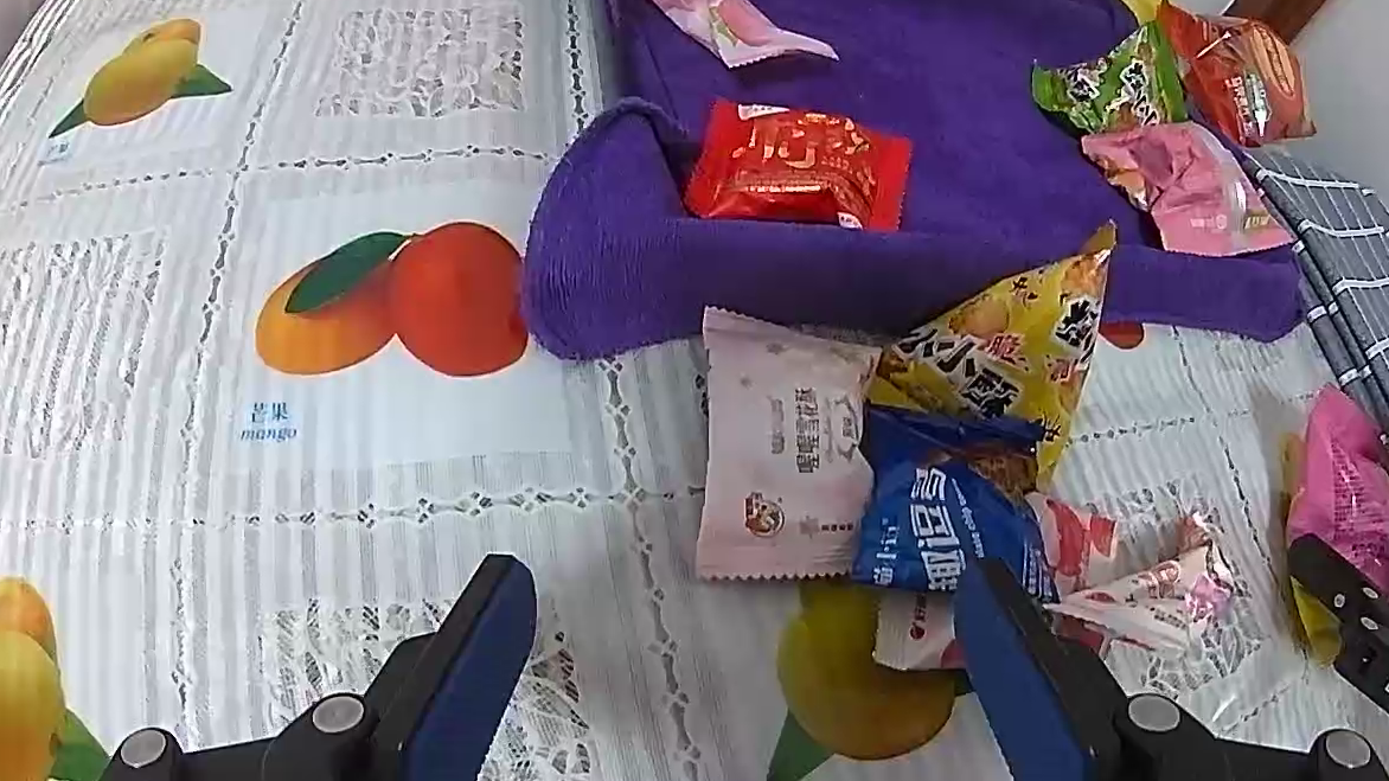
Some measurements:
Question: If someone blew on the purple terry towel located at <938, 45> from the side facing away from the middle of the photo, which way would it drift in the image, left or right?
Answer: Left.

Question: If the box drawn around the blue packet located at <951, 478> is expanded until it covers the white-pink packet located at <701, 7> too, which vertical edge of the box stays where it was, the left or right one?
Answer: Right.

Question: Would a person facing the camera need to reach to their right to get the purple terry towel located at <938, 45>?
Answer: No.

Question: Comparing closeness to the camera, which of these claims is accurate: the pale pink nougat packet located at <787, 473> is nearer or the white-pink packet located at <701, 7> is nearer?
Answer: The pale pink nougat packet is nearer.

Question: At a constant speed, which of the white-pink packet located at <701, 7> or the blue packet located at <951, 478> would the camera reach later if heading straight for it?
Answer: The white-pink packet.

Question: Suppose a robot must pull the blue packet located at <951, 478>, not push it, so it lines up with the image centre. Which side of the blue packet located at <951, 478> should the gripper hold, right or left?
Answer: Left.

